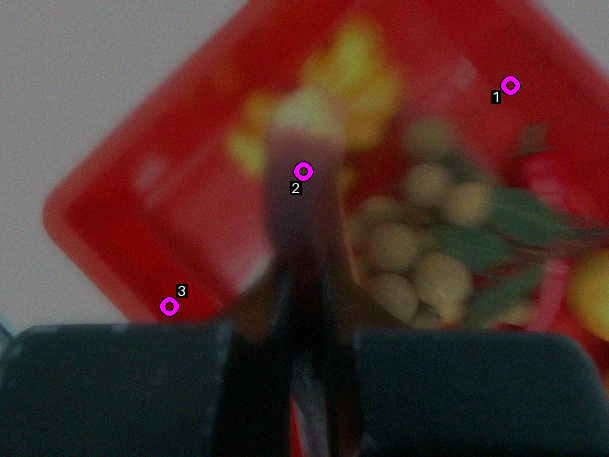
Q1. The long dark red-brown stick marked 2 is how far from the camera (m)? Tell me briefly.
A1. That's 0.103 m.

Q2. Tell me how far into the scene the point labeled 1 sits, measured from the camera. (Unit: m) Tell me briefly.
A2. Close to 0.259 m.

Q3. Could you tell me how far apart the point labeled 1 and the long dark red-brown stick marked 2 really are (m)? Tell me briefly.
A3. Best guess: 0.226 m.

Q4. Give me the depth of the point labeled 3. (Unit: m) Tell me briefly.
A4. I'd estimate 0.226 m.

